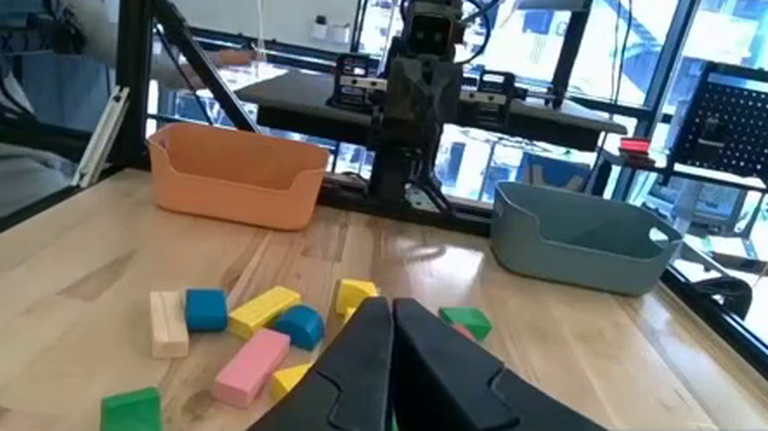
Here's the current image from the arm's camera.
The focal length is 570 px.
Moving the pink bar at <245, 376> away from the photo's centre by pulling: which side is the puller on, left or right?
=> left
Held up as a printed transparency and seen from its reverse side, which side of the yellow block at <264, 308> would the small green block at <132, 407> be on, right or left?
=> right
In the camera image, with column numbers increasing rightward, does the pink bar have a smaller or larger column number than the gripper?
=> smaller
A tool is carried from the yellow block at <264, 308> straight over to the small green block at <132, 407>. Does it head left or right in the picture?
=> left
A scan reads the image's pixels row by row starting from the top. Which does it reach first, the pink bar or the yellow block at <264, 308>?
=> the yellow block
